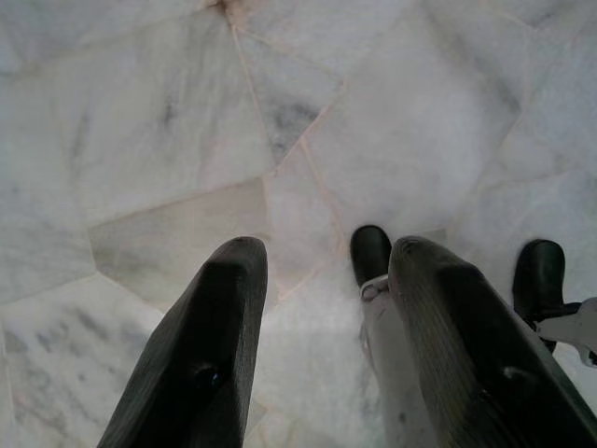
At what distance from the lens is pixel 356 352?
67.4cm

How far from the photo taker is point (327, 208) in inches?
26.36

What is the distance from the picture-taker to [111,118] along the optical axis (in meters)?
0.699

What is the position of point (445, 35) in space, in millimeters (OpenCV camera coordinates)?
(245, -322, 648)

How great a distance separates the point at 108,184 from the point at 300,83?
1.315 ft

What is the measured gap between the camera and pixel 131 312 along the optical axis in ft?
2.324

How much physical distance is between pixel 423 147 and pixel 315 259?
10.70 inches

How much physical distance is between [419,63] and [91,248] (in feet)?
2.246

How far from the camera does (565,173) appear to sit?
2.095 ft

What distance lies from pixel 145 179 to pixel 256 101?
25.0 cm

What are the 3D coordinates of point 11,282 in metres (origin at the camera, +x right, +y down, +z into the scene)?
(-0.564, 0.114, 0.726)

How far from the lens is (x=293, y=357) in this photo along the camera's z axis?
683 millimetres

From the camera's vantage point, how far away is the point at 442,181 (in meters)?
0.653

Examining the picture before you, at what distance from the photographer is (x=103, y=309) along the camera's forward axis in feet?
2.340

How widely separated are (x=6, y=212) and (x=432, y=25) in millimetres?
859

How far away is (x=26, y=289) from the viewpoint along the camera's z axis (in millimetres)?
725

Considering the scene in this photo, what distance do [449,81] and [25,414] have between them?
1009mm

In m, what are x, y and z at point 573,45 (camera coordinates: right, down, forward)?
(0.453, -0.299, 0.634)
